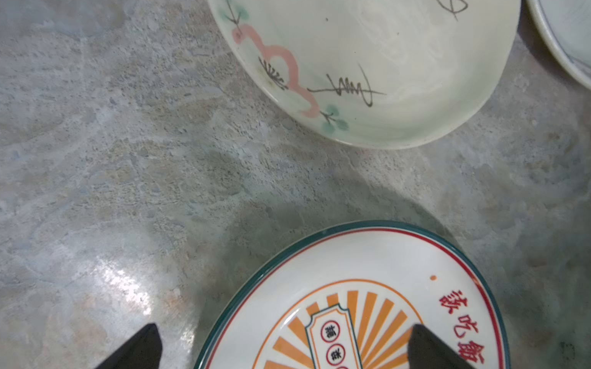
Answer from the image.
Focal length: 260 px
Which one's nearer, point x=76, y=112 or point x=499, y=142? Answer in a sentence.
That would be point x=76, y=112.

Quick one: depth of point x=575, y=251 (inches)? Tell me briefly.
Close to 8.5 in.

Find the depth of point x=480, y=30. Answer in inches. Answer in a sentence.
That's 7.1 in.

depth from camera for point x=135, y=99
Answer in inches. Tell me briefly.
Maybe 5.1 in.

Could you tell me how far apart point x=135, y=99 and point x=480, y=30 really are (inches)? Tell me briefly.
8.6 in or so.

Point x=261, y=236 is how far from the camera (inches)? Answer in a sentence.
The camera is 5.8 in from point x=261, y=236.

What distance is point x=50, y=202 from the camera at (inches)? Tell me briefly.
About 4.7 in from the camera.

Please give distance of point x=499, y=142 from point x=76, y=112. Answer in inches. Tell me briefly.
Somewhere around 10.5 in.

